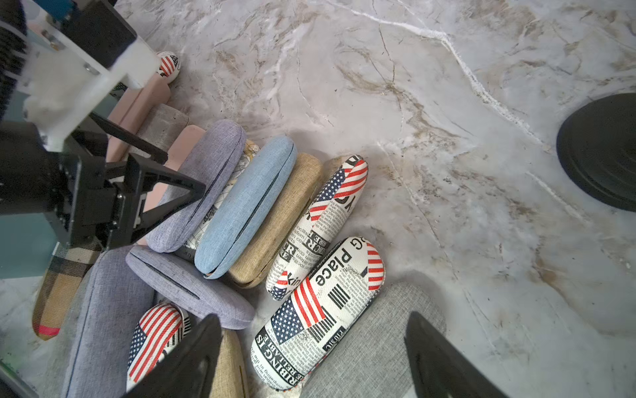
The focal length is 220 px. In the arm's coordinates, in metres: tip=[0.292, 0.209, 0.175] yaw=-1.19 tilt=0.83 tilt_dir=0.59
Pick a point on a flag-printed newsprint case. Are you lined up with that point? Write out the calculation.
Flag-printed newsprint case: at (325, 304)
Where the gripper would land if lowered straight down: (342, 302)
Gap right in the image ≈ -0.016 m
Gap up in the image ≈ -0.002 m
Image right, in the arm's axes = (cos(yaw), sin(yaw)) = (cos(-1.19), sin(-1.19)) = (0.372, -0.928)
Image up, in the arm's axes = (-sin(yaw), cos(yaw)) = (0.928, 0.372)
Move = gap right · image right + gap up · image up = -0.016 · (0.372, -0.928) + (-0.002) · (0.928, 0.372) = (-0.008, 0.014) m
Target = tip + move = (0.292, 0.209) + (-0.008, 0.014) = (0.284, 0.223) m
Distance to move = √((-0.008)² + 0.014²) = 0.016 m
Lined up (within 0.02 m)? 0.016 < 0.02, so yes
